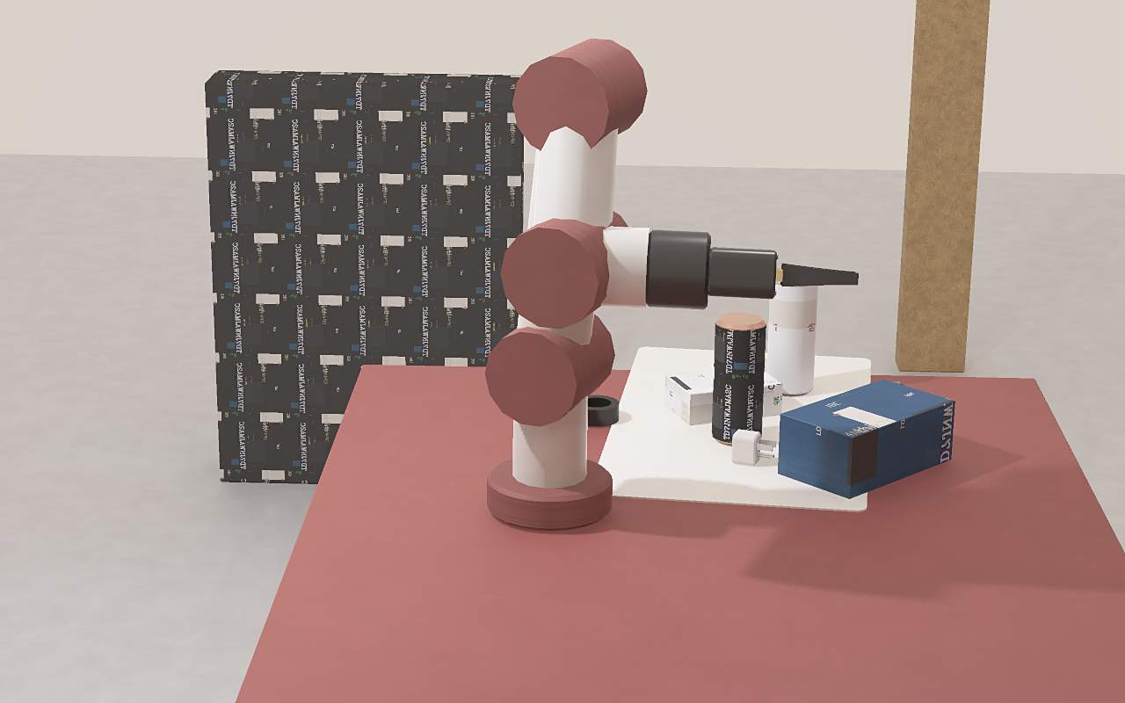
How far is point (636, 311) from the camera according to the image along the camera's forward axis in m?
5.45

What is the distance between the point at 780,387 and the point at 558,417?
1.383ft

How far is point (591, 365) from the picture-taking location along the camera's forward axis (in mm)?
2126

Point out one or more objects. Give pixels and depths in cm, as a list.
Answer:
- can (738, 375): 233.8 cm

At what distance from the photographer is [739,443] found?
7.566 feet

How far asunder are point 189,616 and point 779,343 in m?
1.59

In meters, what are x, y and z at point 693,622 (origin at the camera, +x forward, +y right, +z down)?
(1.953, 0.114, 0.235)

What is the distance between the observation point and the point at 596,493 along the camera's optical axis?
214.9 cm

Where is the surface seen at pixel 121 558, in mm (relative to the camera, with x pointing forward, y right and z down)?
(3991, -781, 367)

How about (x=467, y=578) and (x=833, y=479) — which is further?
(x=833, y=479)

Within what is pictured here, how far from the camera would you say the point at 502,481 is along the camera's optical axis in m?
2.17

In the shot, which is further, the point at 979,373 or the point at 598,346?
the point at 979,373

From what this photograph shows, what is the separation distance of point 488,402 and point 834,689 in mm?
761

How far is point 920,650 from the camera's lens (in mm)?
1905

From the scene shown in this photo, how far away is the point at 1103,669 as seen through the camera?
6.150 ft

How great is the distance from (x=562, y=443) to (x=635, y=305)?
0.625 ft

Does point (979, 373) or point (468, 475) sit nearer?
point (468, 475)

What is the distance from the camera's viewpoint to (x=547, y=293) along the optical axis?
1988mm
